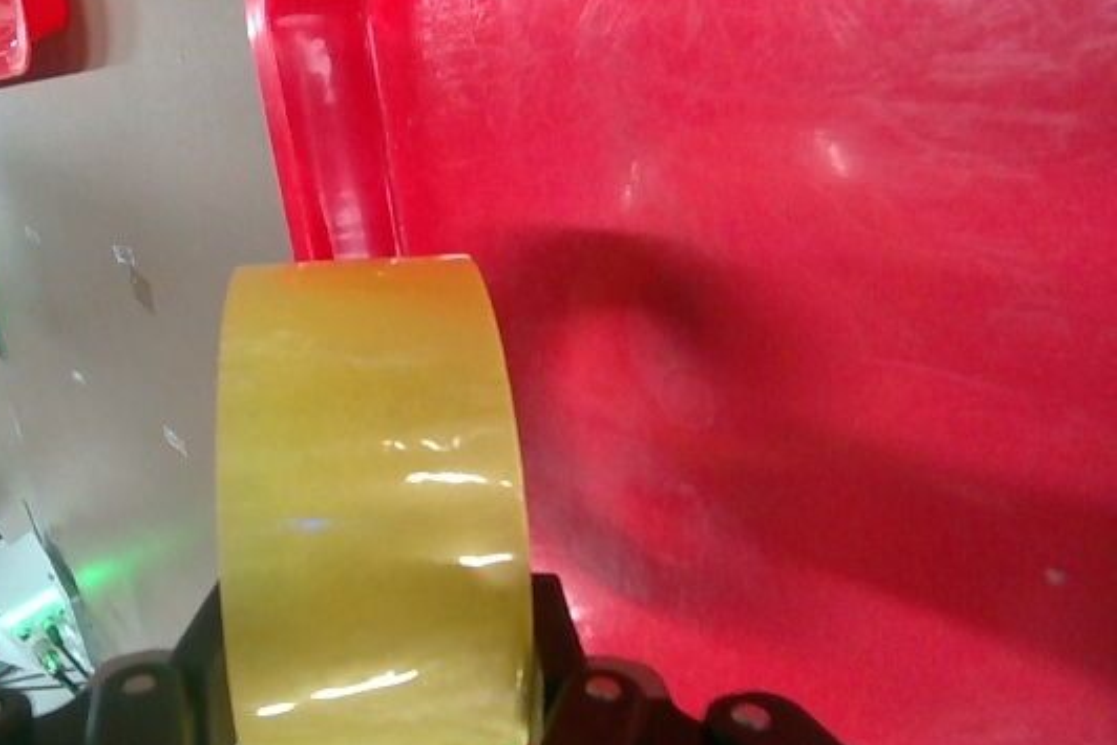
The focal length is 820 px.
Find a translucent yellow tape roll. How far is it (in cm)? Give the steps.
Location: (376, 611)
Edge pixels: (220, 536), (524, 516)
Size in pixels = √((524 - 220)² + (536 - 516)²) = 305 px
Real size ≈ 4.5 cm
Depth = focal length · real size / size in pixels = 820 · 4.5 / 305 = 12.1 cm
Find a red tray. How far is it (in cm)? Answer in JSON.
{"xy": [750, 97], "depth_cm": 16.6}
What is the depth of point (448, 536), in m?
0.121
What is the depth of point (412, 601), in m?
0.119
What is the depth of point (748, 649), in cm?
21.5
